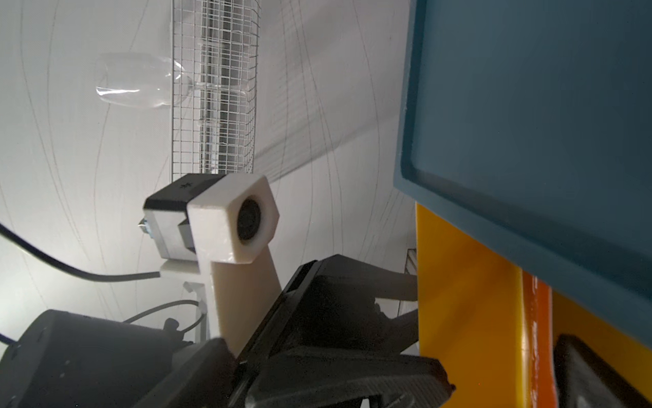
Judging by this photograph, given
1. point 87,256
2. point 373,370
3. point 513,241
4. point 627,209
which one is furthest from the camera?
point 87,256

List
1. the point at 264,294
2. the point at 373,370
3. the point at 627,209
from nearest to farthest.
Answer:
the point at 627,209, the point at 373,370, the point at 264,294

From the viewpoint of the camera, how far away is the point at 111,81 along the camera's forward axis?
1.713 ft

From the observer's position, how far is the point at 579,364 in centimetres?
8.0

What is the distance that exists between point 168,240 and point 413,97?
4.94 inches

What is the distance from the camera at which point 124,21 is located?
21.83 inches

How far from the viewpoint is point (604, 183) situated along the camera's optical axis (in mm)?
63

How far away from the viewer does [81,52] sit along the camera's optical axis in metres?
0.57

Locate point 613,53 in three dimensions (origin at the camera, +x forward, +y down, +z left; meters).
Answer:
(0.061, -0.029, -0.060)

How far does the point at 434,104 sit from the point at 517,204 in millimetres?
53

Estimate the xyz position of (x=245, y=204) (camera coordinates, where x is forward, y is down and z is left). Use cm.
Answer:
(15.9, -0.1, 3.3)

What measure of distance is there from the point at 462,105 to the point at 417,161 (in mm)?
33

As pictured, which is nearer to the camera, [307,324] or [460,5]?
[460,5]

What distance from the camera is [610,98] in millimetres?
62

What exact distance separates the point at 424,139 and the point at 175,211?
11.0 centimetres

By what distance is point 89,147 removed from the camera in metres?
0.62

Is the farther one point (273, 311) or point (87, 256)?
point (87, 256)

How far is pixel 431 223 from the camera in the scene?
0.16m

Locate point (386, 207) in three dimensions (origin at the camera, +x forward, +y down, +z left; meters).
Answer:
(0.713, 0.005, -0.130)

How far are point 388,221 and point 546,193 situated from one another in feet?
2.15

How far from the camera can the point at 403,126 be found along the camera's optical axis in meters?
0.14

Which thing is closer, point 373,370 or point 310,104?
point 373,370

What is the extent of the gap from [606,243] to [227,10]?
23.89 inches
